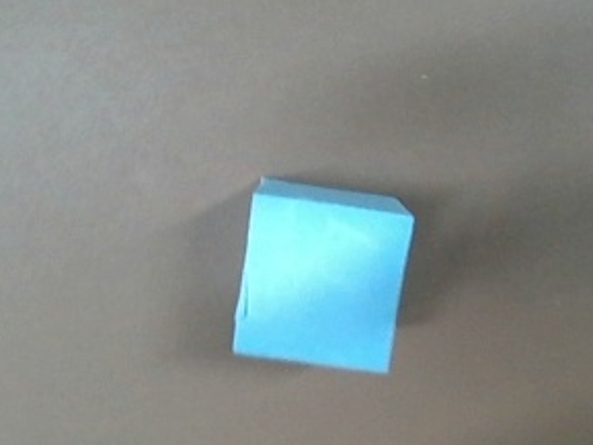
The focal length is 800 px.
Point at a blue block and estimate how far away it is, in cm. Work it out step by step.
Position in the image: (325, 249)
Opposite edges: (244, 265), (400, 289)
Size in the image = √((400 - 244)² + (289 - 265)²) = 158 px
Physical size ≈ 5.9 cm
Depth = focal length × physical size / size in the image = 800 × 5.9 / 158 = 29.9 cm
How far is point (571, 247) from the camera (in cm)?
35.8
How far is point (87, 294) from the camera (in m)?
0.35
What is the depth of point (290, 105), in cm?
33.9
